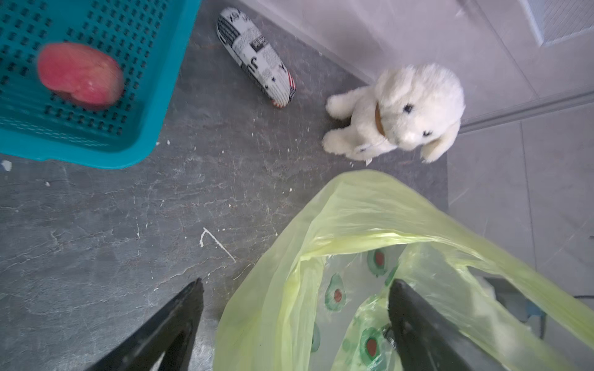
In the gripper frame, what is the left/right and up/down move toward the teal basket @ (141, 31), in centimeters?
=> 20.7 centimeters left, 12.6 centimeters up
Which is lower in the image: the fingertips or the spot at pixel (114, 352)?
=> the spot at pixel (114, 352)
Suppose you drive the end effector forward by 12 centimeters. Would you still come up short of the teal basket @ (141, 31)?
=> yes
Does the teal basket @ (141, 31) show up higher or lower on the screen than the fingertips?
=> higher
